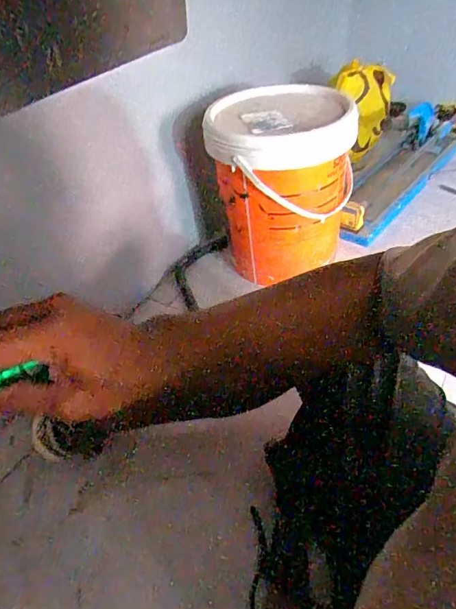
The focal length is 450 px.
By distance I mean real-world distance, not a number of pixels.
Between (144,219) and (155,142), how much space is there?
0.723 ft

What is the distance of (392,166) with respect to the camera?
4.417 feet

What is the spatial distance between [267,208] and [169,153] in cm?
22.1

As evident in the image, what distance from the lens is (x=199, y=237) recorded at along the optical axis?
108.1 cm

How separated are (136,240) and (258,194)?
1.186 ft

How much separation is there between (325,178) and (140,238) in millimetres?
461

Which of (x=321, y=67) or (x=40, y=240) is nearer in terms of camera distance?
(x=40, y=240)

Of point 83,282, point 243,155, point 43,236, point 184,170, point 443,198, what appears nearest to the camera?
point 243,155

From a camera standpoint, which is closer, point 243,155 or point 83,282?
point 243,155

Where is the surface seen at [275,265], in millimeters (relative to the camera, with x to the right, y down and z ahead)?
(103, -85, 974)

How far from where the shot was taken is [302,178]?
33.52 inches

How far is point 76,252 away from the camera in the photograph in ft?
3.539

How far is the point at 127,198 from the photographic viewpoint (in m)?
1.001

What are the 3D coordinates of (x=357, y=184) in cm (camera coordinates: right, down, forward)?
(38.8, -35.8, 133.1)

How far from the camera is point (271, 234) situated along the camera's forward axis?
93.0 cm

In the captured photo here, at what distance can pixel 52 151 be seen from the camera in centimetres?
90.3

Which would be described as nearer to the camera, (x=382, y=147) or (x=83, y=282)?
(x=83, y=282)

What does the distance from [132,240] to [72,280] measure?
186mm

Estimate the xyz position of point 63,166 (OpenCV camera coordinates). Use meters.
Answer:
(-0.341, -0.286, 0.934)

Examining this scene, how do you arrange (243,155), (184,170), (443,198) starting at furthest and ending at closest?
1. (443,198)
2. (184,170)
3. (243,155)

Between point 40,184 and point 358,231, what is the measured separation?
0.760 metres

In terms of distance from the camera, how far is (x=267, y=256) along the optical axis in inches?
37.87

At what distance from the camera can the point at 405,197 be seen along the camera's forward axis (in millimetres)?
1258
